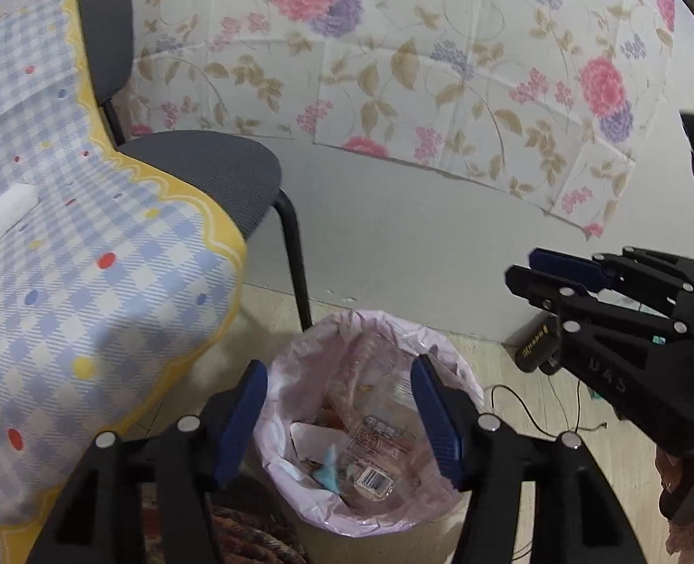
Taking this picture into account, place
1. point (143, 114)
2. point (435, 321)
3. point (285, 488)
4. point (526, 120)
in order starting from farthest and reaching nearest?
point (435, 321) > point (143, 114) > point (526, 120) > point (285, 488)

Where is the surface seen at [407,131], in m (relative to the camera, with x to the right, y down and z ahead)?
(0.098, -0.241, 0.433)

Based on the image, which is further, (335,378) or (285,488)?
(335,378)

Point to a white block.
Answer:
[2,217]

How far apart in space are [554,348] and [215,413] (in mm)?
771

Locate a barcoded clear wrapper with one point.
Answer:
[373,479]

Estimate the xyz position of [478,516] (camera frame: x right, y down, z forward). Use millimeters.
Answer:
(27, 47, 43)

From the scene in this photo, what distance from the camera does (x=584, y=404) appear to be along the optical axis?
0.634 meters

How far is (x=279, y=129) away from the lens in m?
0.467

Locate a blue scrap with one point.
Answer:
(330, 470)

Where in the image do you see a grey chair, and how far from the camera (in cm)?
(212, 172), 24.7 cm

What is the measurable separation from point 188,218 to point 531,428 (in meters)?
0.808

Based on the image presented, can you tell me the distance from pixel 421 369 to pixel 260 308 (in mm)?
659

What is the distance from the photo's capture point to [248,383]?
0.098 meters

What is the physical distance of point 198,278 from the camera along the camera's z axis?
0.622 feet

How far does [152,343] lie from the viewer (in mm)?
164

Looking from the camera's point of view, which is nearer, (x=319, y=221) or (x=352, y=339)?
(x=352, y=339)

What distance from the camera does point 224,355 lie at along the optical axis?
2.033ft

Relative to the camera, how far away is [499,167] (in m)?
0.435

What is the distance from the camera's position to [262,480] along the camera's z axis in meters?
0.440

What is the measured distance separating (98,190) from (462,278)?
64.6cm

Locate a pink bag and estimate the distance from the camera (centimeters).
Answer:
(368, 333), 38.8 centimeters

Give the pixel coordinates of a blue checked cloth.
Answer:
[71, 304]
